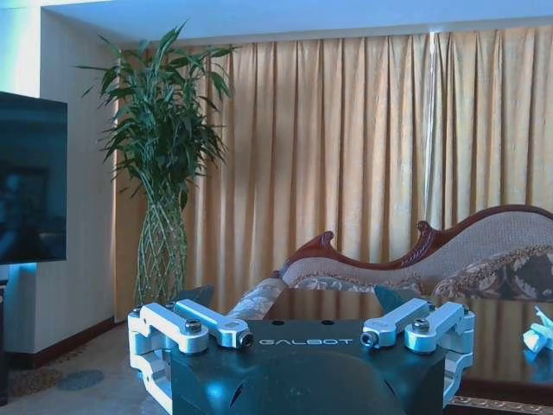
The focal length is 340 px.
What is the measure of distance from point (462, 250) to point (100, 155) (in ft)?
8.500

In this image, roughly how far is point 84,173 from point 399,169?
2.337 meters

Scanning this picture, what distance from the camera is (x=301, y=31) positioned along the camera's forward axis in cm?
246.0

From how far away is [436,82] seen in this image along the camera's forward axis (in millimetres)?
2485

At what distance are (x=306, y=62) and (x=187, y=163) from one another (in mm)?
1301

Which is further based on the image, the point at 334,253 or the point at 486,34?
the point at 486,34

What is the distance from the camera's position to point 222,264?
2726 mm

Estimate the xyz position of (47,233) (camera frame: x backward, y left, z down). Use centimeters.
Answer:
(-194.3, 133.1, 12.2)

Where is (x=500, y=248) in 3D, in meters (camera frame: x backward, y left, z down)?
(-1.852, -1.220, 0.197)

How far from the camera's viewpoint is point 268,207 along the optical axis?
270.4 cm

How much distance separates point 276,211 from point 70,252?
152.3cm

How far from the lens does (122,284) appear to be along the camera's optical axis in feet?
9.418

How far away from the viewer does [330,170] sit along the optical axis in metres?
2.606

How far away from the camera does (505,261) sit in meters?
1.690

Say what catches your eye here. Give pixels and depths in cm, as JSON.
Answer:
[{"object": "dark screen", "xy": [30, 177], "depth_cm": 188.6}]

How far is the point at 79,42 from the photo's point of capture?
7.885ft

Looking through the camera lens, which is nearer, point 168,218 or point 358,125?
point 168,218

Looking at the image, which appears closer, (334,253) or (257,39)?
(334,253)
